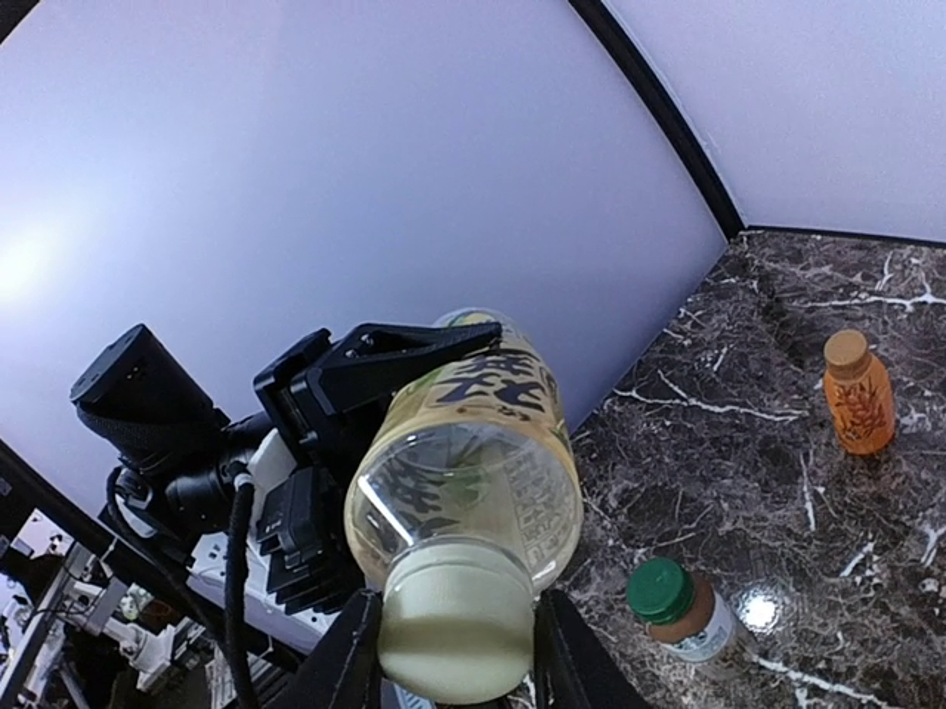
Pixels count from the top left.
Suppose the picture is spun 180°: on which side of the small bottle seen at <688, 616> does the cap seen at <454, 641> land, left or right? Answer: Right.
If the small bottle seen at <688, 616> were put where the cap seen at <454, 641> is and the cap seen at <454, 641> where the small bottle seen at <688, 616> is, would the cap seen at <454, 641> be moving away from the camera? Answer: Yes.
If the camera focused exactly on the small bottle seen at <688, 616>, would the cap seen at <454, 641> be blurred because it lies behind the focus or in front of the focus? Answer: In front of the focus.
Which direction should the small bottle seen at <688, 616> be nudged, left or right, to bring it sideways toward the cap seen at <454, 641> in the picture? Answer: Left.
